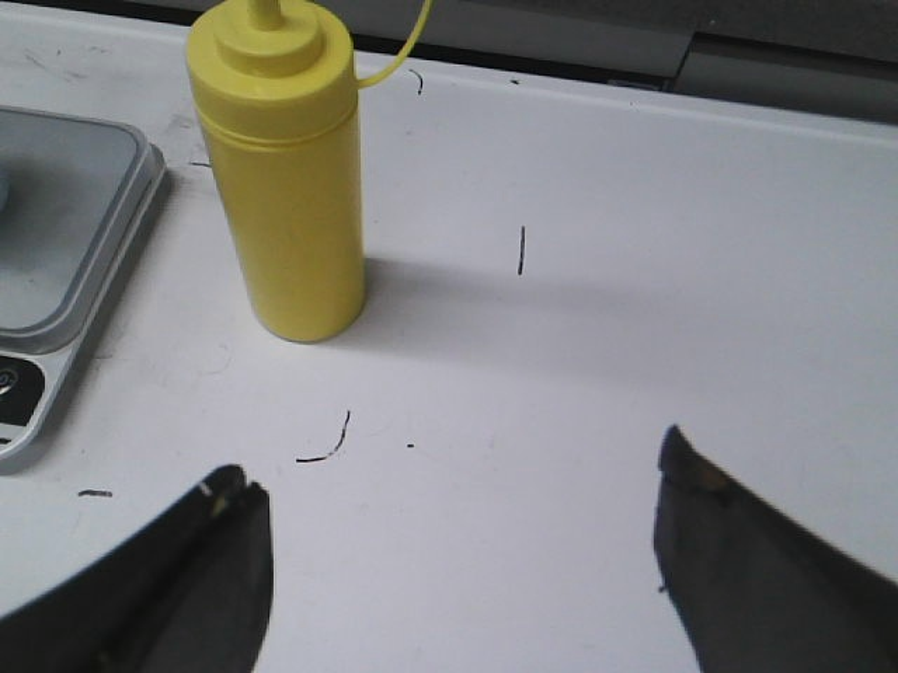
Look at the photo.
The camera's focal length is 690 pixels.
What's the remaining forward stroke to the scale at (82, 178)? Use inches. Round it. Approximately 11 in
In the photo, does the scale at (82, 178) appear to the left of the hand? (yes/no) Yes
What's the forward offset of the bottle at (275, 87) from the fingertips along the tool axis? Use inches. Round it. Approximately 6 in
